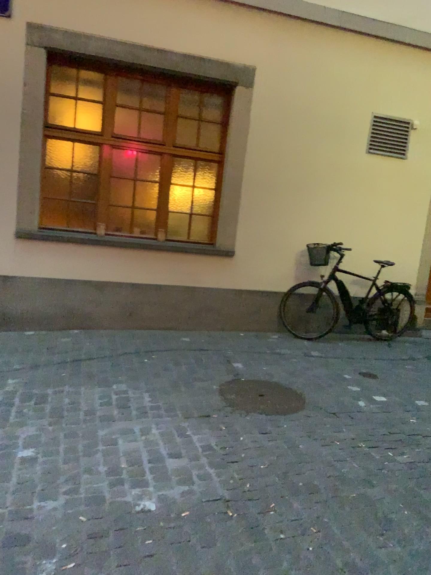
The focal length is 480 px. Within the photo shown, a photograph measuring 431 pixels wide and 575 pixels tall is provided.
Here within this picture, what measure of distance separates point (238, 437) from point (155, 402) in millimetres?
788

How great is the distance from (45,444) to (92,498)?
0.66 m

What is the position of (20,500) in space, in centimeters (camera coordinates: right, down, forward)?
(-92, 104, 227)

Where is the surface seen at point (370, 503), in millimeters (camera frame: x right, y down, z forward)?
(792, 1128, 2432)

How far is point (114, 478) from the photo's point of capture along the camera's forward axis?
252 centimetres

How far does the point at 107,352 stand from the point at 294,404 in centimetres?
188

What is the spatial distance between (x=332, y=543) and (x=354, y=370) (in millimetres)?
2803

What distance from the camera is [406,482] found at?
105 inches

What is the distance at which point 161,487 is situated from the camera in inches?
96.9

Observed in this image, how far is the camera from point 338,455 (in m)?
2.94

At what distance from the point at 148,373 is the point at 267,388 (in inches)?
41.1

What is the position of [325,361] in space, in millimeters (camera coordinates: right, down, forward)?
(1149, 833, 4957)

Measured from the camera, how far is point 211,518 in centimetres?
222

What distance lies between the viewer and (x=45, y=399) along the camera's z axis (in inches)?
137

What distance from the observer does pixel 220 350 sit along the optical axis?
497 cm

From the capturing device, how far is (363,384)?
4.38 metres

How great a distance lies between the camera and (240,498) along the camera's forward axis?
2.40 metres
